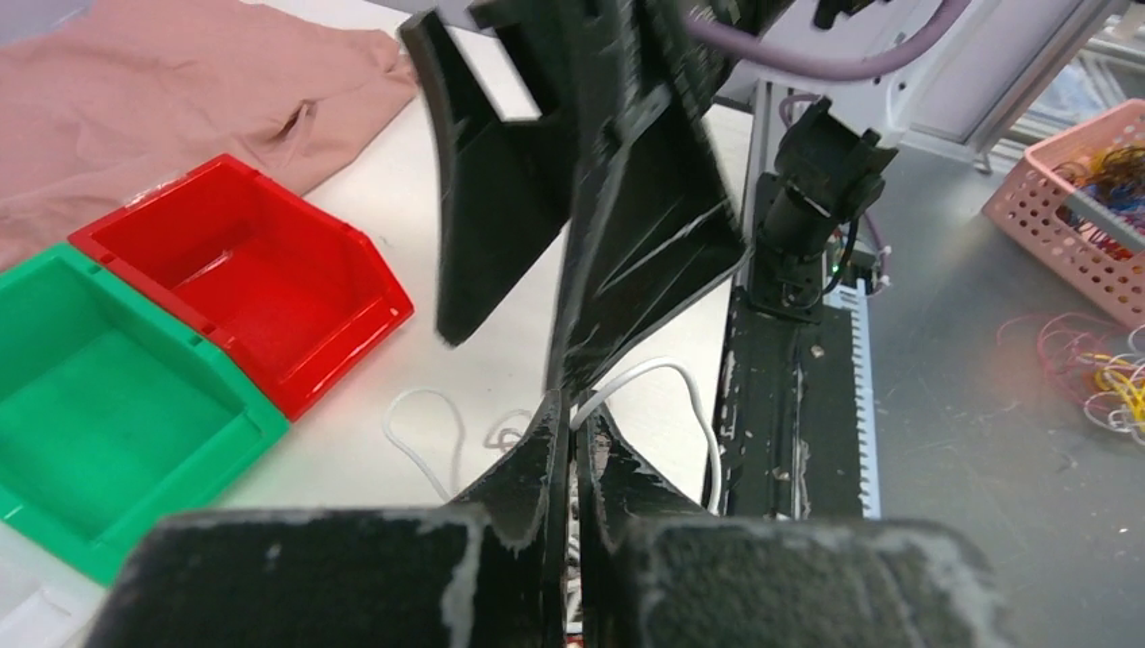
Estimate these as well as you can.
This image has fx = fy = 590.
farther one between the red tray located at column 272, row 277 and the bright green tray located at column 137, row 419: the red tray
